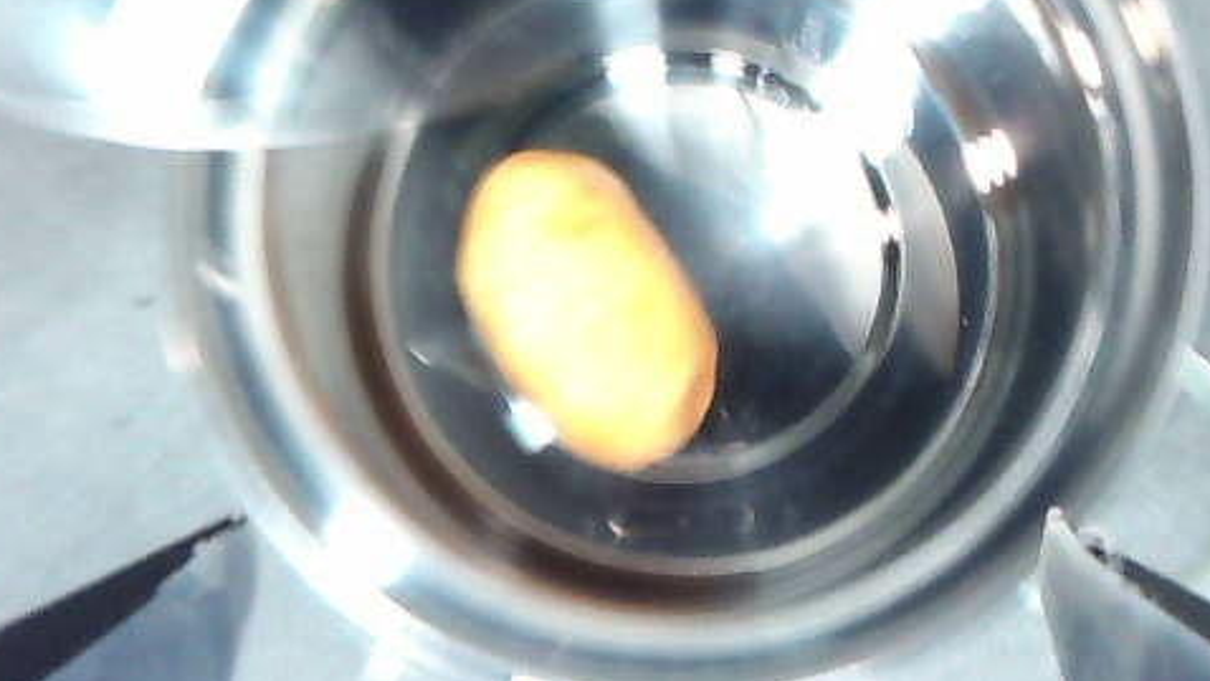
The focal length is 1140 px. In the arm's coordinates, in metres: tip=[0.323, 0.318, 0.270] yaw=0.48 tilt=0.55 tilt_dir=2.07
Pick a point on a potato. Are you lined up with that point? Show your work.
Potato: pixel (586, 343)
Where the gripper would land: (674, 540)
Error right in the image: about -0.022 m
Error up in the image: about 0.048 m
Image right, in the arm's axes = (cos(yaw), sin(yaw)) = (cos(0.48), sin(0.48)) = (0.887, 0.462)
Image up, in the arm's axes = (-sin(yaw), cos(yaw)) = (-0.462, 0.887)
Move = error right * image right + error up * image up = -0.022 * (0.887, 0.462) + 0.048 * (-0.462, 0.887) = (-0.042, 0.032) m
New position = tip + move = (0.323, 0.318) + (-0.042, 0.032) = (0.281, 0.350) m
Distance to move = sqrt((-0.042)^2 + 0.032^2) = 0.053 m
Lined up (within 0.02 m)? 0.053 >= 0.02, so no
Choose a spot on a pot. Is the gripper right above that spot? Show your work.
Pot: pixel (1112, 332)
Where the gripper would land: (674, 540)
Error right in the image: about 0.101 m
Error up in the image: about 0.050 m
Image right, in the arm's axes = (cos(yaw), sin(yaw)) = (cos(0.48), sin(0.48)) = (0.887, 0.462)
Image up, in the arm's axes = (-sin(yaw), cos(yaw)) = (-0.462, 0.887)
Move = error right * image right + error up * image up = 0.101 * (0.887, 0.462) + 0.050 * (-0.462, 0.887) = (0.066, 0.091) m
New position = tip + move = (0.323, 0.318) + (0.066, 0.091) = (0.389, 0.409) m
Distance to move = sqrt(0.066^2 + 0.091^2) = 0.112 m
Lined up (within 0.02 m)? 0.112 >= 0.02, so no
